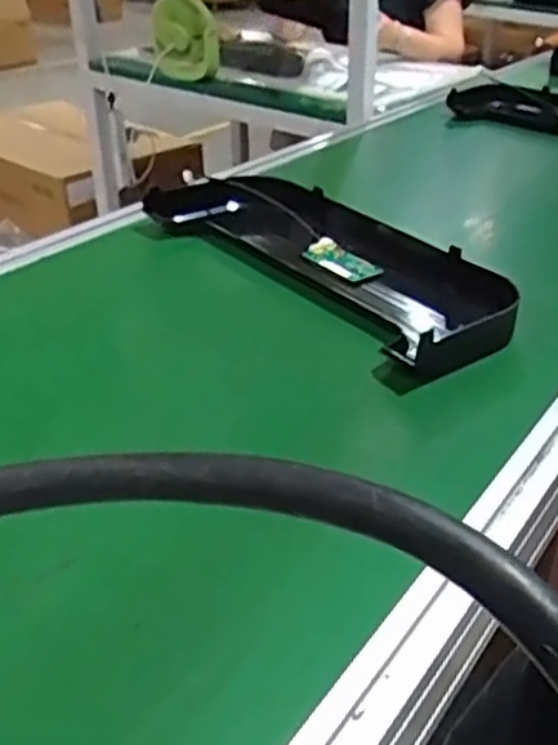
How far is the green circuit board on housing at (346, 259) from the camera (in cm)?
96.2
